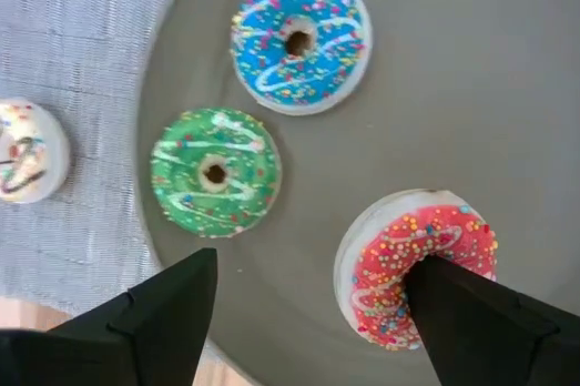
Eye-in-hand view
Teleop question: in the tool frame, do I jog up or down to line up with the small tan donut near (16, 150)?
up
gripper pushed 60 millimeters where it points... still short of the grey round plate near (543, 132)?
no
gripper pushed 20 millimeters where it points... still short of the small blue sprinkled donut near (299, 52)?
yes
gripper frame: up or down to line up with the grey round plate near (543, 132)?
up
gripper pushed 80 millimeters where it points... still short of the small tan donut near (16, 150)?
no
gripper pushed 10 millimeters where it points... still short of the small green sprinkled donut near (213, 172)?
yes
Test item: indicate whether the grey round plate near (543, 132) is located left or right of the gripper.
right
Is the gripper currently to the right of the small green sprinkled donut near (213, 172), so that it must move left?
yes
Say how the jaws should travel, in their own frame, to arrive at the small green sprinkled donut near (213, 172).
35 millimeters left / 20 millimeters up / 34 millimeters forward
